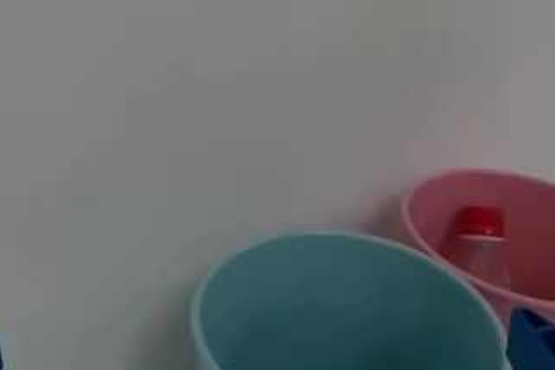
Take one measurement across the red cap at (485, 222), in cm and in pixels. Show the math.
Real span ≈ 3.4 cm
Edges: (456, 222), (504, 222)
Span in pixels = 504 - 456 = 48 px
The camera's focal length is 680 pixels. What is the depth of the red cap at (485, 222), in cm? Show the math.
Depth = focal length · real span / span in pixels = 680 · 3.4 / 48 = 48.2 cm
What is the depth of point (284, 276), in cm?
41.8
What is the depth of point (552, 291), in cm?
50.6
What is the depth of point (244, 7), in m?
0.364
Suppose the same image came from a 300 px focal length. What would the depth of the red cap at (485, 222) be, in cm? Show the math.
Depth = focal length · real span / span in pixels = 300 · 3.4 / 48 = 21.2 cm
